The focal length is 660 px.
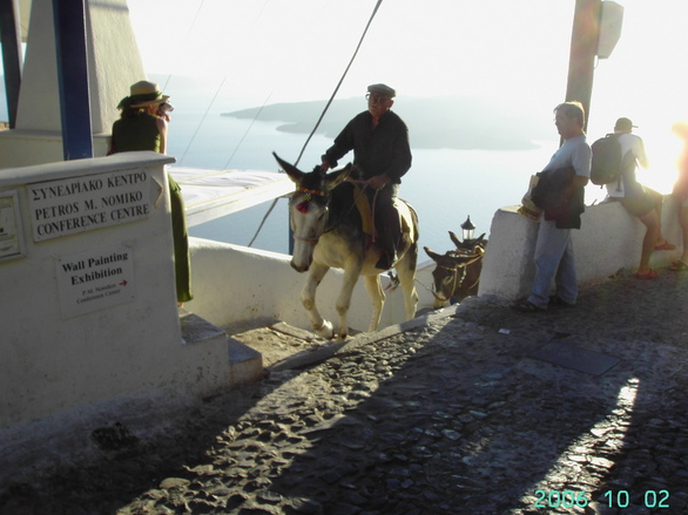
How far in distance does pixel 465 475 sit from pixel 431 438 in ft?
1.46

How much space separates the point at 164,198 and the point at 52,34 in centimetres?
902

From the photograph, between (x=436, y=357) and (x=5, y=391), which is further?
(x=436, y=357)

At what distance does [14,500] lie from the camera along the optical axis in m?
3.46

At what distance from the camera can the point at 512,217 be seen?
7156 millimetres

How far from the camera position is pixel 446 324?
256 inches

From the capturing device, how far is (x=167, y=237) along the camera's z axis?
4422 millimetres

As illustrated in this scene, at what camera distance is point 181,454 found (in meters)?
4.06

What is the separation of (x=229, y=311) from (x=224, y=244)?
3.20 feet

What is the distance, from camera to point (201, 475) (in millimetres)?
3819

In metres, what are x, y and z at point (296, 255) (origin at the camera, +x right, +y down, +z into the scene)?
(-0.45, -0.02, 6.32)

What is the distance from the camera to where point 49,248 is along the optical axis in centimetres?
381

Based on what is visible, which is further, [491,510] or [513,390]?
[513,390]

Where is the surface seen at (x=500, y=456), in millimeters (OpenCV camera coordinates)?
(958, 1220, 4040)

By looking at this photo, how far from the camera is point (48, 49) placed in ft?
38.4

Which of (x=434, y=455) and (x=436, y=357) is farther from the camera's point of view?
(x=436, y=357)

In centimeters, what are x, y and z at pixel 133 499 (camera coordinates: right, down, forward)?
(-114, 131, 358)

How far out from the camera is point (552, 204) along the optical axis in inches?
262

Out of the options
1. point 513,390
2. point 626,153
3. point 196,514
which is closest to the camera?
point 196,514

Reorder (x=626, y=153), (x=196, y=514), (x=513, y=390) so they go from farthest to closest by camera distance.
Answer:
1. (x=626, y=153)
2. (x=513, y=390)
3. (x=196, y=514)

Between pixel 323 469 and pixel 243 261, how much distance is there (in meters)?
6.21

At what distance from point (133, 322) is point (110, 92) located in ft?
28.2

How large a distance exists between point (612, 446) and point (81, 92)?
16.9 ft
